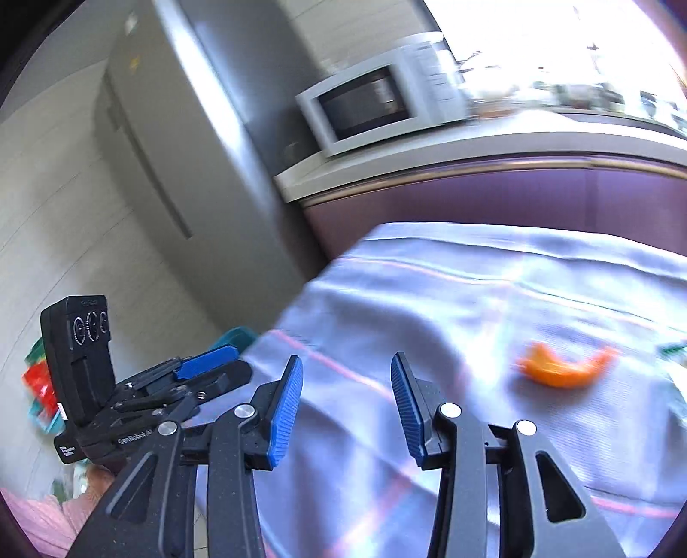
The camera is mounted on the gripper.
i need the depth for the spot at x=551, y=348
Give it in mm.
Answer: Approx. 159 mm
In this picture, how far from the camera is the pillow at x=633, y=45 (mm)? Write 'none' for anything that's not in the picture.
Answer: none
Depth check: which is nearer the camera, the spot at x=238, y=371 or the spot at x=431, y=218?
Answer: The spot at x=238, y=371
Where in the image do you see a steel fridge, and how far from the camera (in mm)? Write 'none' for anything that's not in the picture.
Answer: x=180, y=142, 577 mm
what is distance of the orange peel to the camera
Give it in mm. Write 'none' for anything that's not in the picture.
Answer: Approx. 130 mm
